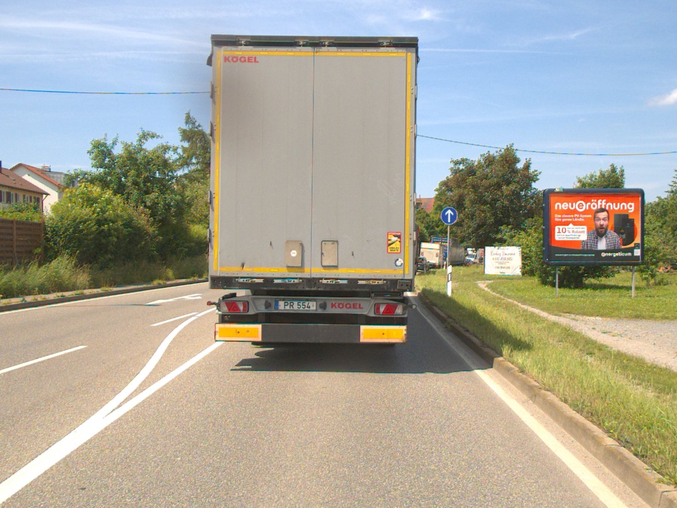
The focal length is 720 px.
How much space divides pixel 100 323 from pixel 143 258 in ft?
53.0

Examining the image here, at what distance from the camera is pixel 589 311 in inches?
914

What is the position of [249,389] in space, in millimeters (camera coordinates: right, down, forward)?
(-976, 1422, 7983)

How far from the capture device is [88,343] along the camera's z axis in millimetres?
11483

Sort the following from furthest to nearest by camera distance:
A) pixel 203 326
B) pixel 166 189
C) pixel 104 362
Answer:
pixel 166 189, pixel 203 326, pixel 104 362

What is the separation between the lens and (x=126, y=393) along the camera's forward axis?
7.70 m

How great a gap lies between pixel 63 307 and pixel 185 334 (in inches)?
249

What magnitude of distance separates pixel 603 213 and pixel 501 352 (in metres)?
19.9

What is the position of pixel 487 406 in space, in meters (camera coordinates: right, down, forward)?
(1.47, 1.43, 7.13)

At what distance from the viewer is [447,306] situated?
686 inches

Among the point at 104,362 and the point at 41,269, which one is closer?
the point at 104,362

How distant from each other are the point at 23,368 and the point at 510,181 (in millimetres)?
45204

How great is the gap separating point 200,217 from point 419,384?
34.1m

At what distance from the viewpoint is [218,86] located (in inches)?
350

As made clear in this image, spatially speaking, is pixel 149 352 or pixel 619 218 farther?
pixel 619 218

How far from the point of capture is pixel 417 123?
345 inches

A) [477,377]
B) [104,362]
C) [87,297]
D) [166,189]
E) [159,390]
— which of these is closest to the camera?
[159,390]

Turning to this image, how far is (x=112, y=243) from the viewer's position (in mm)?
25522

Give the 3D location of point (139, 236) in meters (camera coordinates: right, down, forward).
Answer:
(-7.97, -0.66, 29.10)

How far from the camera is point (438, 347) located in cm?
1145

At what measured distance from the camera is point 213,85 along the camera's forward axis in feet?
28.9

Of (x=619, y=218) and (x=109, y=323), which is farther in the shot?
(x=619, y=218)

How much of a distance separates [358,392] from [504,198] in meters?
44.6
